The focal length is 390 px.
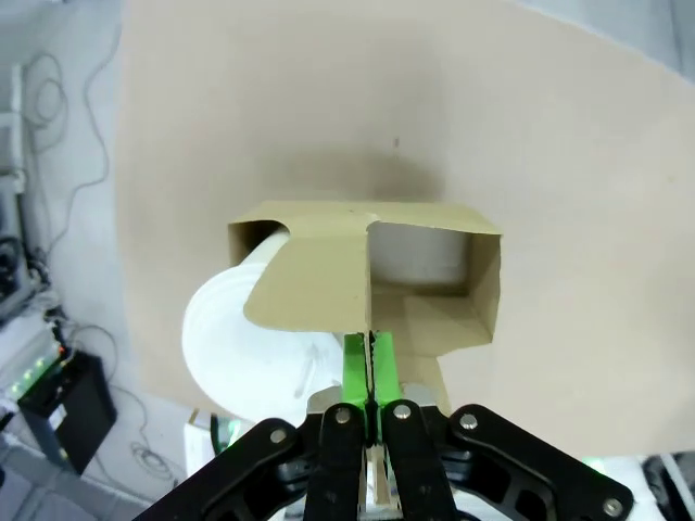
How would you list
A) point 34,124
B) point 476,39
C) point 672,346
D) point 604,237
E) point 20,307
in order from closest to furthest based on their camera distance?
point 476,39 → point 604,237 → point 672,346 → point 34,124 → point 20,307

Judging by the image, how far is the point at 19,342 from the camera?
148.2 cm

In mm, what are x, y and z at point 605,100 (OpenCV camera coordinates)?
(273, -176, 328)

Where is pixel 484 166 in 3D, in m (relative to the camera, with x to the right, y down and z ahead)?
(0.140, -0.101, 0.376)

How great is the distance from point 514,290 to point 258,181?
31.2 cm

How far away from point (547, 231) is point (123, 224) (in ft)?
1.659

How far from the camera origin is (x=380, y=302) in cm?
34.2

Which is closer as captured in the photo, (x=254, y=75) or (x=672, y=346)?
(x=254, y=75)

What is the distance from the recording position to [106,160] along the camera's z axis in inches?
53.14

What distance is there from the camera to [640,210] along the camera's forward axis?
371mm

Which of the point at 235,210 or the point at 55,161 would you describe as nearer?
the point at 235,210

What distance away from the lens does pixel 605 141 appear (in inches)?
13.63

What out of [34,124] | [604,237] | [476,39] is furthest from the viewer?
[34,124]

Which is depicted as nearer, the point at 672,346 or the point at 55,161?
the point at 672,346

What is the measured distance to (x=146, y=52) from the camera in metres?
0.350

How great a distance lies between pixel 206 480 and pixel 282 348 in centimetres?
8.8

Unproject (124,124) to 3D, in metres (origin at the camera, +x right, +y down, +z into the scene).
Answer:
(-0.259, -0.165, 0.387)

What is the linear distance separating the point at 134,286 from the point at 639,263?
25.84 inches

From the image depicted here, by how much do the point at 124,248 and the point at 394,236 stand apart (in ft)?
1.148

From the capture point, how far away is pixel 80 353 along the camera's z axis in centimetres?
176.7

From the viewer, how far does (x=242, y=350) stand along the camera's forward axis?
0.175 meters

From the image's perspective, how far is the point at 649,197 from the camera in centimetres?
36.3

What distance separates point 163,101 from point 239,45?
0.106 meters
